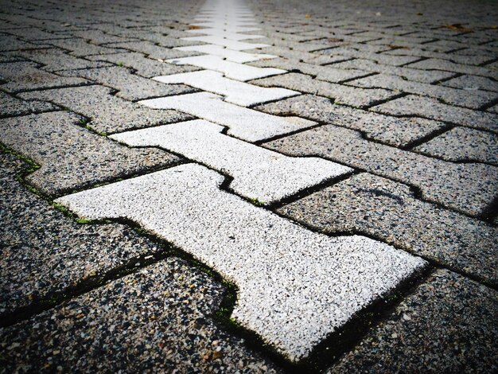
How much does the white painted paving stone seen at <256, 253> measure along its longest side?

0.180 metres

How far does the white painted paving stone seen at <256, 253> lie from the point of view of this shot?

0.273 metres

